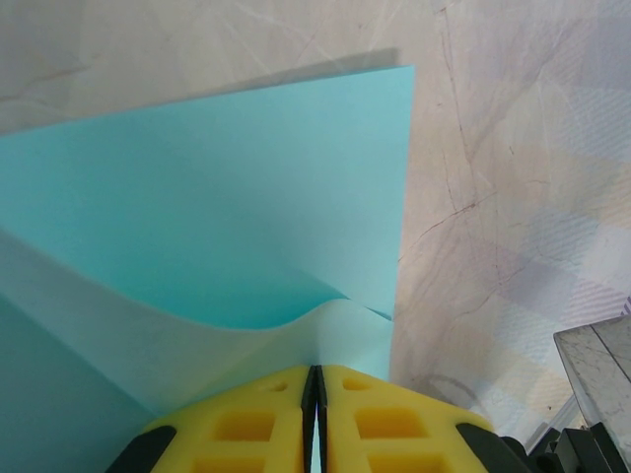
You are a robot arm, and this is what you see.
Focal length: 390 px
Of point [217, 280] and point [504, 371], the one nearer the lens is point [217, 280].
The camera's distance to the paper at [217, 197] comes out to 6.1 cm.
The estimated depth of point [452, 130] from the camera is 9.7 cm.
